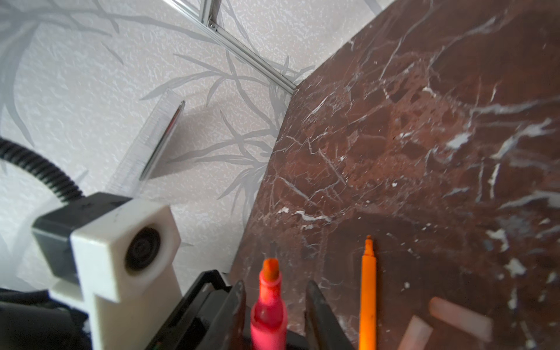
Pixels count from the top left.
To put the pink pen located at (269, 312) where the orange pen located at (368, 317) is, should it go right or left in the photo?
right

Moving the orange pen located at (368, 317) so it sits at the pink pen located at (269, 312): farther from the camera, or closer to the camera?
closer

